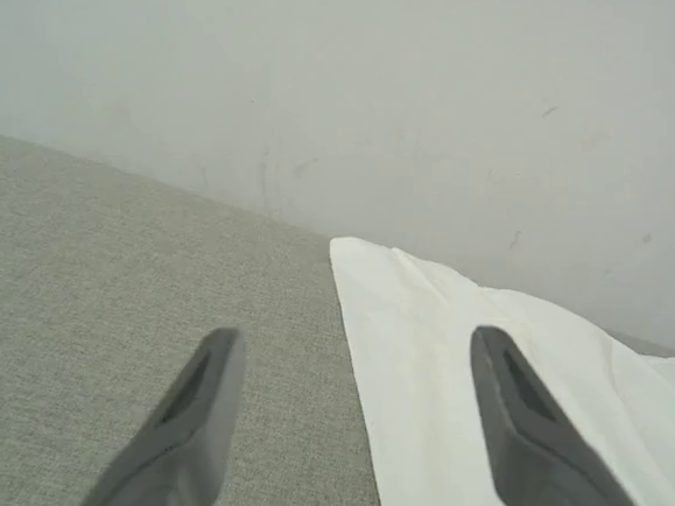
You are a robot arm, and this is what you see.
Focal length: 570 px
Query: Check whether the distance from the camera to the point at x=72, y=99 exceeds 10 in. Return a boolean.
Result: true
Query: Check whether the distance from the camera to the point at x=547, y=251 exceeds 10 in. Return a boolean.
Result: true
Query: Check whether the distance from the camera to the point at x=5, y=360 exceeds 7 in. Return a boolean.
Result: true
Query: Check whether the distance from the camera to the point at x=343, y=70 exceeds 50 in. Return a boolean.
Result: false
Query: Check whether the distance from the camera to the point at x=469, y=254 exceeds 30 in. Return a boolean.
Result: false
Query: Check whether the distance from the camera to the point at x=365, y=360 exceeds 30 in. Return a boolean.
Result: false
